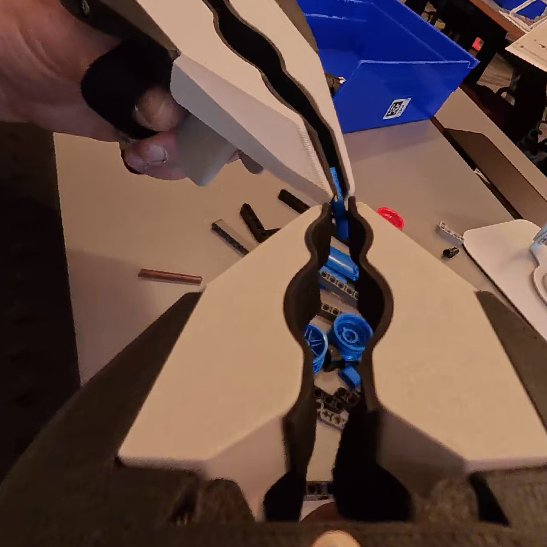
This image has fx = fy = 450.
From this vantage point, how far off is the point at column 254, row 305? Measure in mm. roughly 93 millimetres
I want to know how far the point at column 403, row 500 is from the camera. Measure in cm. roughly 24.1 centimetres
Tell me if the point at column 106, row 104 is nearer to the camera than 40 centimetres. yes
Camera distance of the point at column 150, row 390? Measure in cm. roughly 7.8 centimetres
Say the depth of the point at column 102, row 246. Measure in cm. roughly 32.3 centimetres
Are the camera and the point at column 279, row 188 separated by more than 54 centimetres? no
